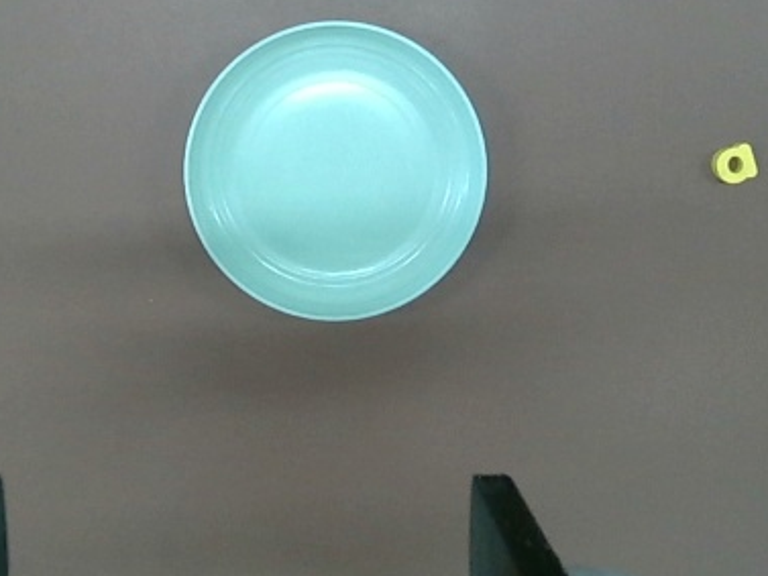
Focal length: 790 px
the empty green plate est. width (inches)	7.8
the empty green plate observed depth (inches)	21.0
